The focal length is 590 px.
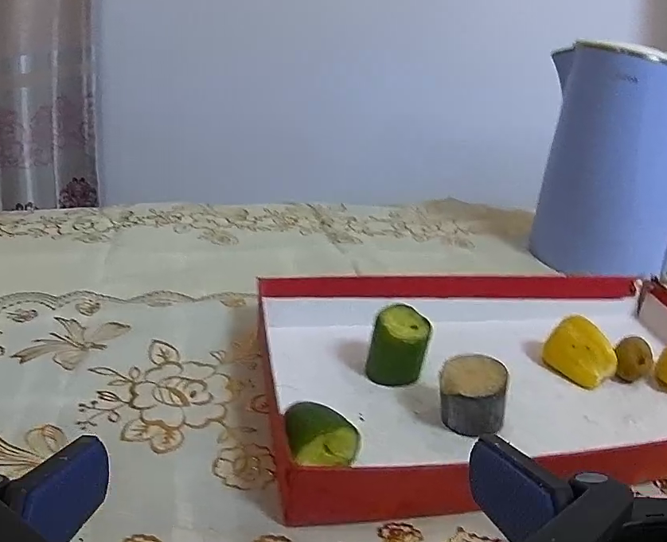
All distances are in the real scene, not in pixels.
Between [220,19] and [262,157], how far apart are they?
12.35 inches

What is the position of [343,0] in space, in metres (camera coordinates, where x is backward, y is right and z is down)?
(-1.096, 0.026, -0.536)

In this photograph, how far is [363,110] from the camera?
1.17 metres

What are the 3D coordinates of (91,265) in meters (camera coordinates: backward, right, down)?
(-0.467, -0.201, -0.006)

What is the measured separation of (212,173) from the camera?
1281mm

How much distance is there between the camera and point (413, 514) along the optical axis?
0.790ft

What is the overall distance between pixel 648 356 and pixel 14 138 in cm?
119.1

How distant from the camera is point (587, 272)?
547mm

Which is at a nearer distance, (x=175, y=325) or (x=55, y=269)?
(x=175, y=325)

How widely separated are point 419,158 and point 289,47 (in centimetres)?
34.8

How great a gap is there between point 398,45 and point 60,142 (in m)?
0.78

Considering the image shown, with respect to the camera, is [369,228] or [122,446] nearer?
[122,446]

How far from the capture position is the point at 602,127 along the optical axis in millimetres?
511

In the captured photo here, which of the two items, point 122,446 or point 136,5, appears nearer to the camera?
point 122,446

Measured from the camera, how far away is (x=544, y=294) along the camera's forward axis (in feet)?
1.42

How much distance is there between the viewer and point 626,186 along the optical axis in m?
0.52

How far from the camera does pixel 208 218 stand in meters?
0.61

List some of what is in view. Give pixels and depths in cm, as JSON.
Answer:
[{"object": "red tray", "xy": [375, 490], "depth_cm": 22.9}, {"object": "blue kettle", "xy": [626, 169], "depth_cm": 51.1}]
